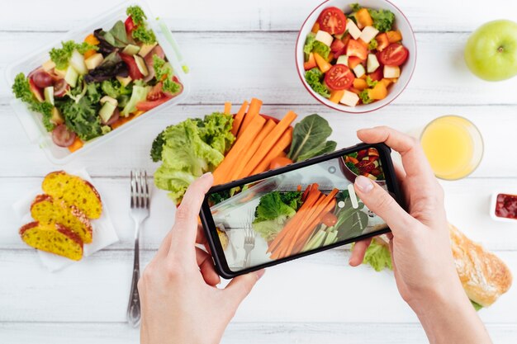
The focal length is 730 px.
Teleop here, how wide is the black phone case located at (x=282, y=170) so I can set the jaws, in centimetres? about 7.8cm
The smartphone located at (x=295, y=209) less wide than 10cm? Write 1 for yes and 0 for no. 1
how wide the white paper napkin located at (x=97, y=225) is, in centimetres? about 11.3cm
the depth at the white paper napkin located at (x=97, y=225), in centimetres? about 78.0cm
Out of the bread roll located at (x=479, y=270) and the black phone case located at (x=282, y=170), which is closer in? the black phone case
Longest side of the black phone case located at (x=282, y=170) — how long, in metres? about 0.170m
